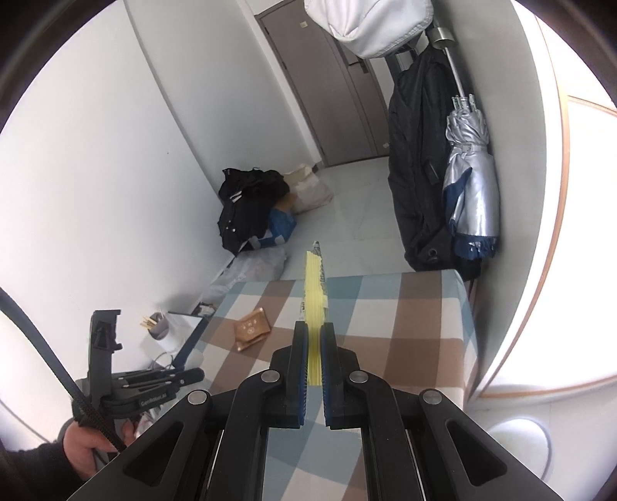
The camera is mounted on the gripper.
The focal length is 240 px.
The distance between the lens and the silver umbrella at pixel <471, 185> is 9.4 inches.
Of pixel <186, 301> and pixel <156, 365>, the one farther from the camera is pixel <186, 301>.
By my estimate, pixel <428, 279> is 12.8 inches from the camera.
